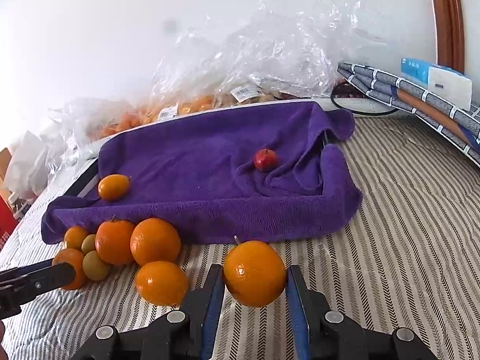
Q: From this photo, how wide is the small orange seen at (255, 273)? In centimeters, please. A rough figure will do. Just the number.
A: 3
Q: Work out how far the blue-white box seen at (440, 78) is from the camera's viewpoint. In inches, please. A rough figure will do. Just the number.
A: 9
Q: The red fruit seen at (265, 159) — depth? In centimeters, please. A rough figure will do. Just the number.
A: 23
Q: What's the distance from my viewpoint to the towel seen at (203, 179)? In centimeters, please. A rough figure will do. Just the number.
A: 25
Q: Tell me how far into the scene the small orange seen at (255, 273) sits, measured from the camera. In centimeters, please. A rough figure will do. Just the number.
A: 11
